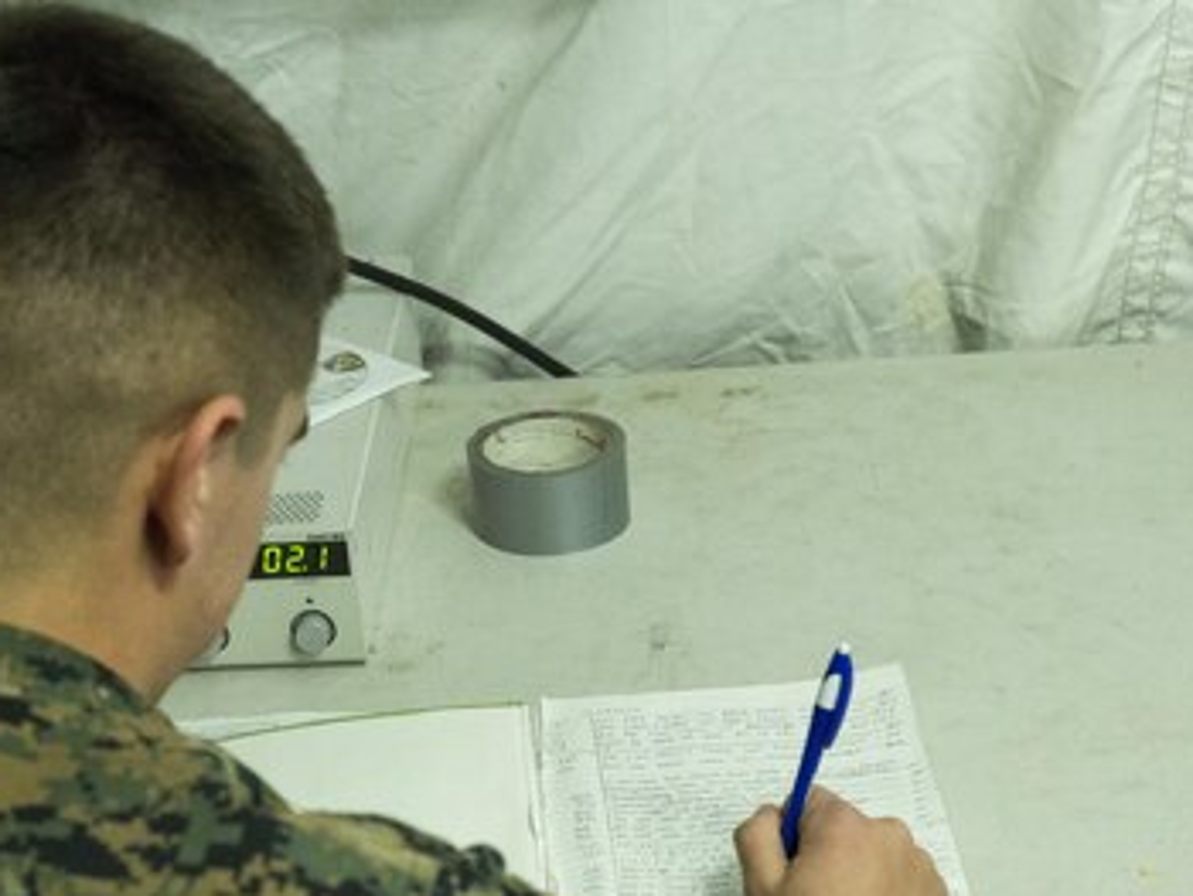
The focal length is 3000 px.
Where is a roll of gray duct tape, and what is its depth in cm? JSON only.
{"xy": [550, 482], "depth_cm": 176.4}
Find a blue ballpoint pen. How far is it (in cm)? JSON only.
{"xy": [819, 740], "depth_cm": 151.5}
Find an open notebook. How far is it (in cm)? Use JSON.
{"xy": [622, 795], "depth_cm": 157.0}
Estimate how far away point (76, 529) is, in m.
1.280
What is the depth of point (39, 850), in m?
1.187
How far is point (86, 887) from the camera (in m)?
1.182
